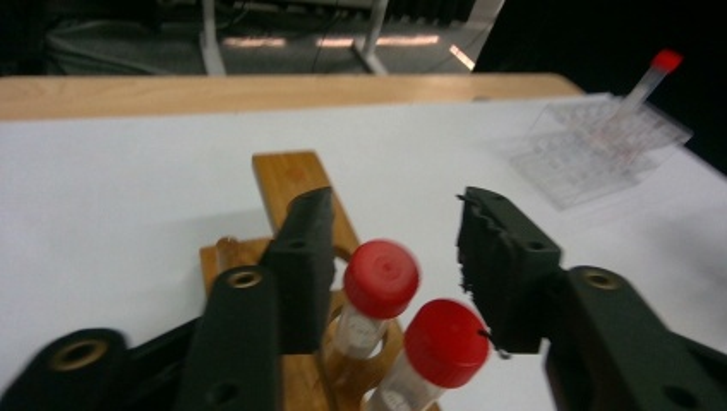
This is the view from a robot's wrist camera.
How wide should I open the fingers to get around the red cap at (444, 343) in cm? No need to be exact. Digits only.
2
